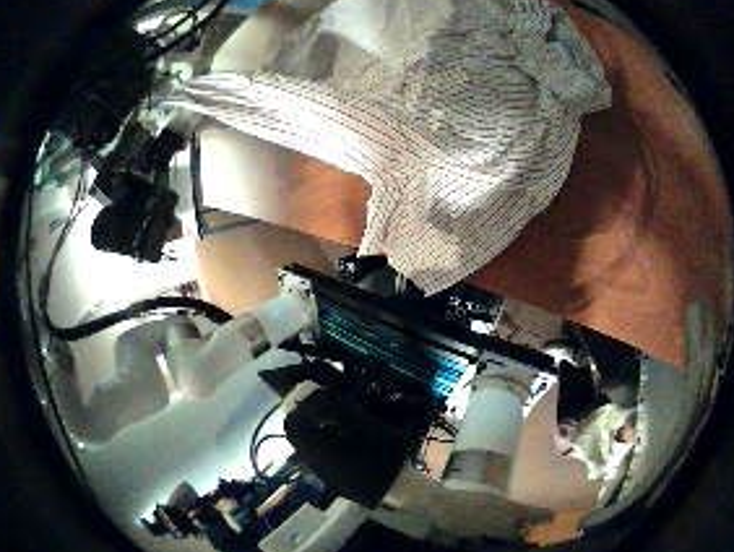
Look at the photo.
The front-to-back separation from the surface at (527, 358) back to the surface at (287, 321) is 173 mm.
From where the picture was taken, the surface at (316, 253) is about 1418 mm away.
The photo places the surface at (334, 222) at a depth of 260 mm.
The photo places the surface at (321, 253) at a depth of 1387 mm.
